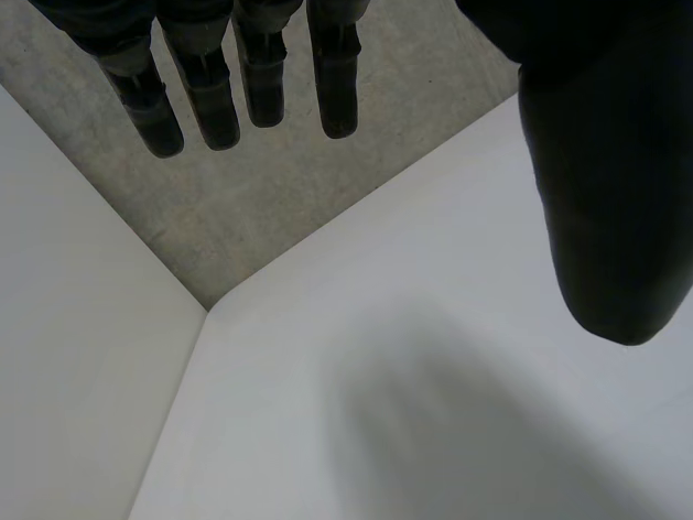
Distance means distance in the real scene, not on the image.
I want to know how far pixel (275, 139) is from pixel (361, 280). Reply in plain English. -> I'd say 304 mm.
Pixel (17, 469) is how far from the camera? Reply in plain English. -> It's about 286 mm away.
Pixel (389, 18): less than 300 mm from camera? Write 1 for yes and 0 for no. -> 0
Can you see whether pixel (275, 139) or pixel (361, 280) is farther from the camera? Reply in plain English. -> My answer is pixel (275, 139).
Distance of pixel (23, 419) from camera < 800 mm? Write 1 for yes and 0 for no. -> 1
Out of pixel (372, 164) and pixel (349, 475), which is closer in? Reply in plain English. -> Pixel (349, 475) is the nearer one.
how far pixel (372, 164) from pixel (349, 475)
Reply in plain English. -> I'd say 500 mm.
